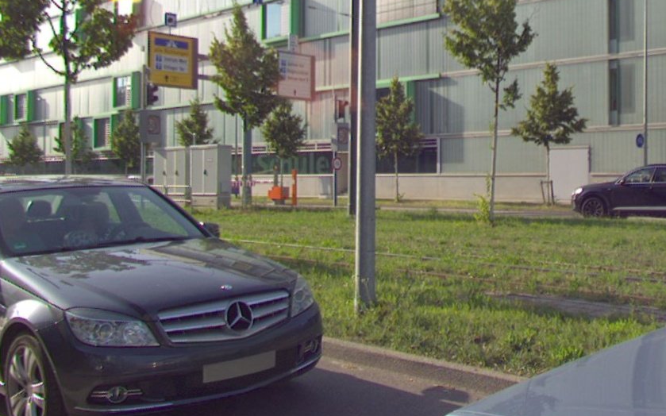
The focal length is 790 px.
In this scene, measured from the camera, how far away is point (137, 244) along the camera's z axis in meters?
5.35

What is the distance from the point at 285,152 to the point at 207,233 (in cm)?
4431

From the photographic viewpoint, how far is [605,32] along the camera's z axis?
129 feet

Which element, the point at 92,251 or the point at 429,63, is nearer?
the point at 92,251

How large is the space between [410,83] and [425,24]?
3677 mm

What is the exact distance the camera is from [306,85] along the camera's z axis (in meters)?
41.1

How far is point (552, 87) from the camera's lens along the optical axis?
116ft

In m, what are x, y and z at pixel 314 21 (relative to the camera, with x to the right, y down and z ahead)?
(-1.18, -12.85, 55.90)

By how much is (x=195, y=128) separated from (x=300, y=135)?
1040 centimetres

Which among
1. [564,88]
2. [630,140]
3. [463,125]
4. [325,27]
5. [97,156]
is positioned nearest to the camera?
[630,140]

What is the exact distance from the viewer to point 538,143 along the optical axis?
36.4 meters

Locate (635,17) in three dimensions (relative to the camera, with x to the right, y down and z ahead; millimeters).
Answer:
(15268, -9290, 38083)

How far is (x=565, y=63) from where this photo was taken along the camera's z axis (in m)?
41.1

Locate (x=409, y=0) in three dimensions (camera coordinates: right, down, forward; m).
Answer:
(4.91, -12.77, 49.10)

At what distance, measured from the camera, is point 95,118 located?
260 feet

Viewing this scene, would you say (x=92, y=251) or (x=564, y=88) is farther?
(x=564, y=88)

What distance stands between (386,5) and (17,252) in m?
47.7

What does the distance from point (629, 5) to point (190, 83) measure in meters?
22.0

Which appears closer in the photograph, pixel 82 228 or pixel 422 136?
pixel 82 228

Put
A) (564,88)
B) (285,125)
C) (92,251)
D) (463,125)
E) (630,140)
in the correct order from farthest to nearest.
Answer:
(285,125), (463,125), (564,88), (630,140), (92,251)

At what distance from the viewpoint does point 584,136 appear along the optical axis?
4055 centimetres

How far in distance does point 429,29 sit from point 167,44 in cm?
1842

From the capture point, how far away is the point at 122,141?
65076mm
